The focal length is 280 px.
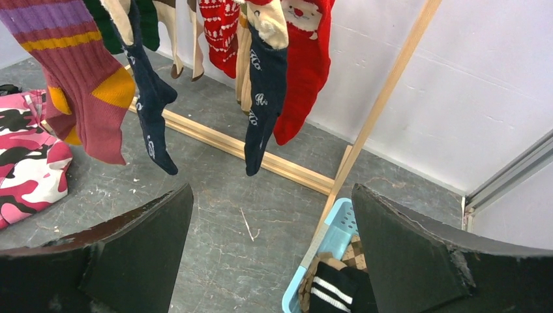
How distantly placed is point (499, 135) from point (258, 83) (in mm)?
508

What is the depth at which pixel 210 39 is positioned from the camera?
0.58 metres

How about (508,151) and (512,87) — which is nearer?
(512,87)

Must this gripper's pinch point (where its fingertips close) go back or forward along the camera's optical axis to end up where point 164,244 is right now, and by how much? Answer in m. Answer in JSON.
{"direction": "back", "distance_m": 0.039}

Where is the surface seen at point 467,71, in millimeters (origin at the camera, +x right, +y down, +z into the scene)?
(335, -150, 487)

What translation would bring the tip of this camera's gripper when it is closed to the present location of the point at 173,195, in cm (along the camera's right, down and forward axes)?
(-4.3, 0.0, -2.5)

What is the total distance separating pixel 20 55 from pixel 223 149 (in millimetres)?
618

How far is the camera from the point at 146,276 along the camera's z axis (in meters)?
0.10

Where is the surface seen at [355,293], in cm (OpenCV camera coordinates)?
(12.1, 20.4, 42.2)

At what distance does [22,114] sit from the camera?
0.55 meters

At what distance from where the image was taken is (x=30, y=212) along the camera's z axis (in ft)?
1.50

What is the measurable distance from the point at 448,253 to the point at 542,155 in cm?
60.8

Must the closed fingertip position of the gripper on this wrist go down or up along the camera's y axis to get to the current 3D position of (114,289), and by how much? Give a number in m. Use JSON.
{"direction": "down", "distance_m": 0.020}

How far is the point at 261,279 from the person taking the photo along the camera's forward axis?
0.45m

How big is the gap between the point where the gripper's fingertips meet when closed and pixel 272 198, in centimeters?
40.8

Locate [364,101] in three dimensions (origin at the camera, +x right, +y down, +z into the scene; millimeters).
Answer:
(194, -122, 614)

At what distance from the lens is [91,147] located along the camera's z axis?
0.37 m

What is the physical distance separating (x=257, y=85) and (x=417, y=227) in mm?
231

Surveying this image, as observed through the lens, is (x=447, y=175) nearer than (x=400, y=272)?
No

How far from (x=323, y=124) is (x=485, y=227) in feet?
1.32

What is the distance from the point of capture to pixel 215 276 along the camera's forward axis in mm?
448

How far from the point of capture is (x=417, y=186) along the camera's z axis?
24.50 inches

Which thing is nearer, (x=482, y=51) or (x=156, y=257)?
(x=156, y=257)

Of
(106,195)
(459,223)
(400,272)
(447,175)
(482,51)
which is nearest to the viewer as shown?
(400,272)

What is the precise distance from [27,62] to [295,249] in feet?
2.67

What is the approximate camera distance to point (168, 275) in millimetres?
115

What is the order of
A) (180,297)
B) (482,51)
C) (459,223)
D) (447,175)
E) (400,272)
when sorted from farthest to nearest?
(447,175) > (459,223) > (482,51) > (180,297) > (400,272)
